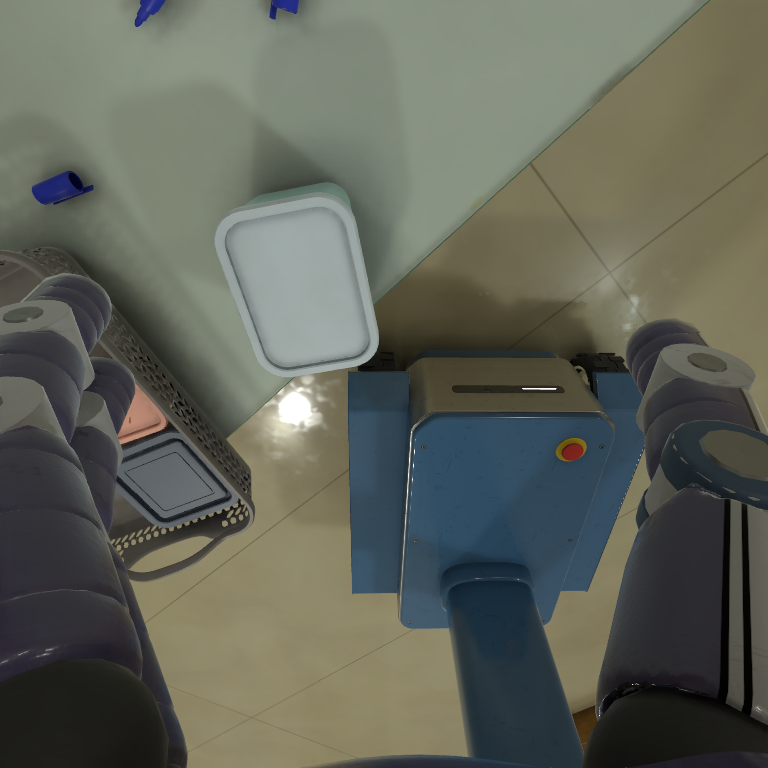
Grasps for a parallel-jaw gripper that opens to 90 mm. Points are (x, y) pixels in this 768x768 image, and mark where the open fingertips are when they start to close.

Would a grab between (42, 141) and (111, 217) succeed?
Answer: Yes

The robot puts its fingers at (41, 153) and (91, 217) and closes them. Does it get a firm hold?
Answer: Yes

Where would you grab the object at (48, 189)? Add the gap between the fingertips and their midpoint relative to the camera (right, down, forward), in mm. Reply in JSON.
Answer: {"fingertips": [[50, 159], [84, 210]], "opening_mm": 41, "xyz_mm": [-253, -159, 387]}

